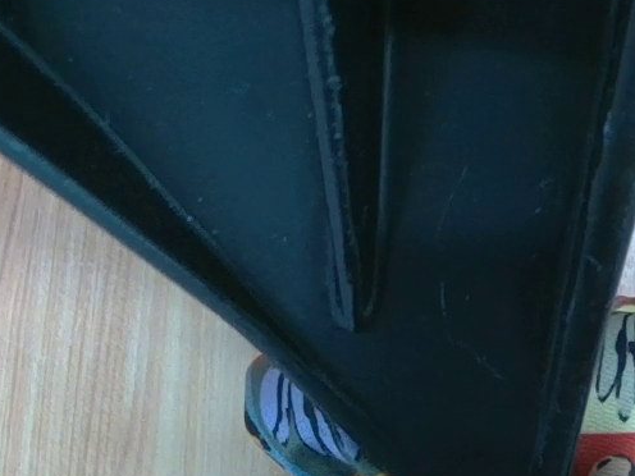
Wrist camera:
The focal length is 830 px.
1. How far away from the viewer does the spot at (597, 268) sit? Give it in centimetres. Round it.
7
2. Range to the spot at (380, 190)? Give it in centimetres. Round it.
7
3. Give me the depth of the spot at (453, 76). Give it in centimetres. Round it.
6
4. what's the real distance the spot at (597, 268) to the spot at (446, 339)
Give it in centimetres. Round it.
2
5. How far is the spot at (415, 8) from where the picture was taken? Give it in centimetres. Round it.
6
6. Please tell me the depth of the spot at (446, 339) as seen from the camera. Give it in centimetres. Round it.
8
7. Tell me the distance between the spot at (484, 151) and the spot at (281, 233). Give it in centimetres. Round it.
2
8. what is distance of the spot at (281, 233) to the camera
Give it in centimetres. Round it.
8
